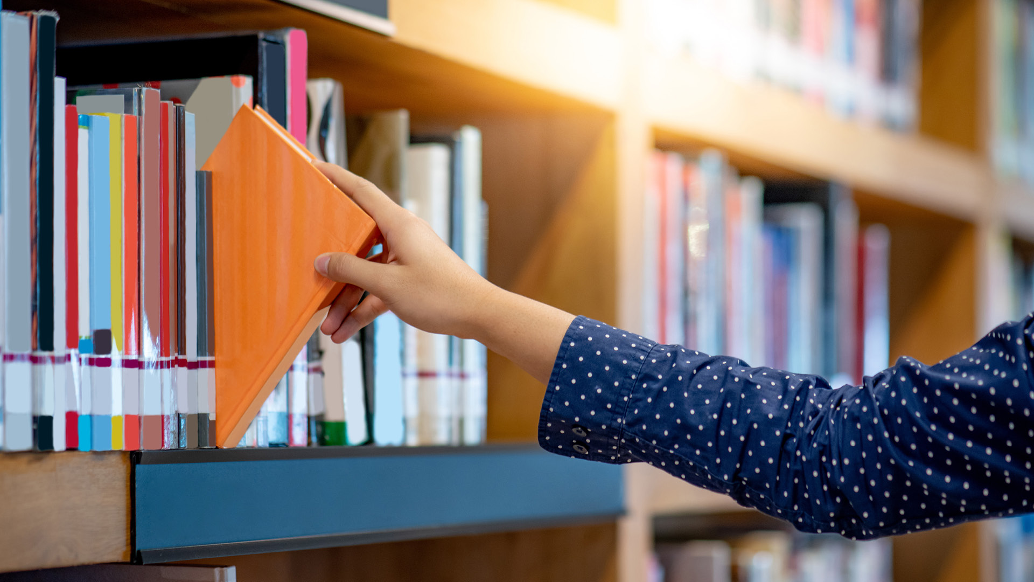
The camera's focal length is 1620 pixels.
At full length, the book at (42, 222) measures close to 291 mm.
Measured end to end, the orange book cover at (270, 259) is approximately 233 mm.
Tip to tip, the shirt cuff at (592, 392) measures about 104 mm.
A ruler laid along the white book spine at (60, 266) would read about 251 mm.
